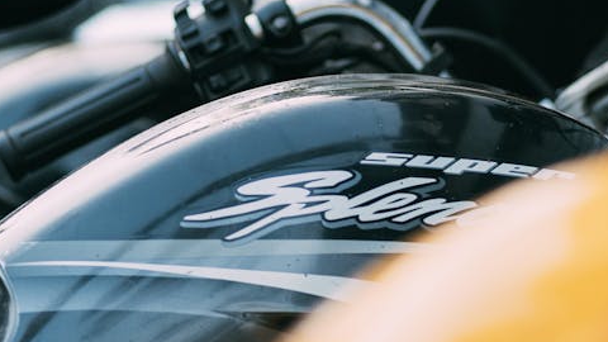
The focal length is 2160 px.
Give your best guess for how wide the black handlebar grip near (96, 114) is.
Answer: 0.03 m
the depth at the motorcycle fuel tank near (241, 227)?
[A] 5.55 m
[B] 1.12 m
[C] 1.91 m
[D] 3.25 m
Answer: [B] 1.12 m
